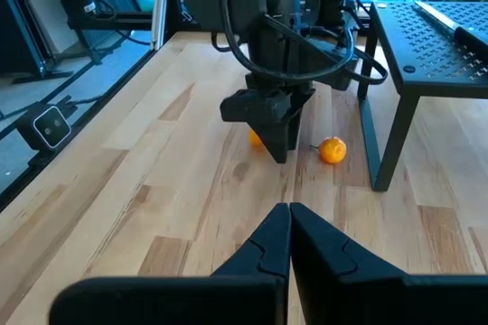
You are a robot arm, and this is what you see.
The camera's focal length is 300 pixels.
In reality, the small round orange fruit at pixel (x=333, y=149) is 0.033 metres wide.
